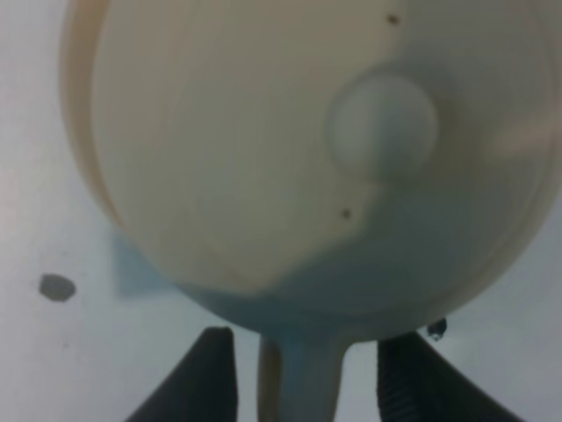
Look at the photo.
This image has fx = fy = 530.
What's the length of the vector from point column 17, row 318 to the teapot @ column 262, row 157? 4.1 in.
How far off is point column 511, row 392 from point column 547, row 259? 1.9 in.
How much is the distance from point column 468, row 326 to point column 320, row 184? 4.5 in.
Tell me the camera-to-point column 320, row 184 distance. 3.4 in.
